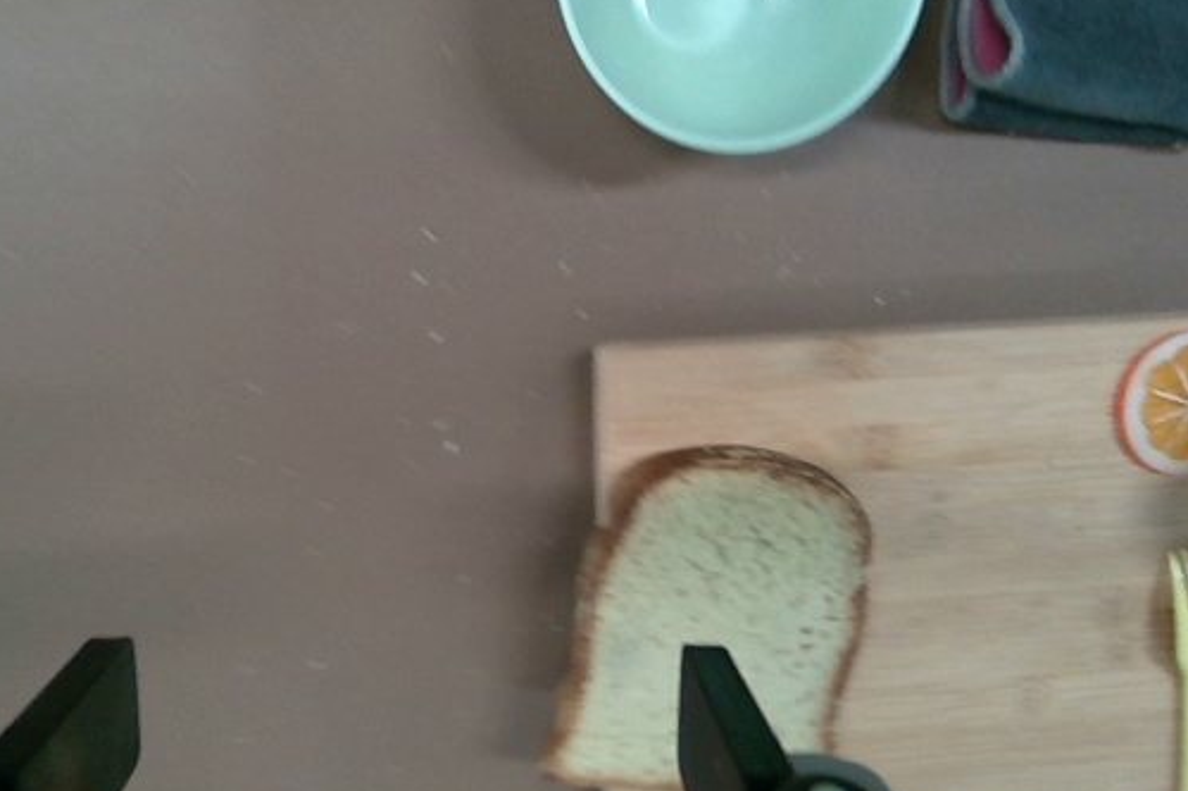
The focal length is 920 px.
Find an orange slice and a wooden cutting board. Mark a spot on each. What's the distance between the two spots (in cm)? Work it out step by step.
Orange slice: at (1177, 384), depth ≈ 35.5 cm
Wooden cutting board: at (1013, 673), depth ≈ 37.8 cm
Difference across the image ≈ 13.1 cm
Depth difference = 37.8 - 35.5 = 2.3 cm
Straight-line distance = √(difference across the image² + depth difference²) = √(13.1² + 2.3²) = 13.3 cm
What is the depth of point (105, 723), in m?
0.137
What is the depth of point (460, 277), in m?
0.359
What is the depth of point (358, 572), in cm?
37.7
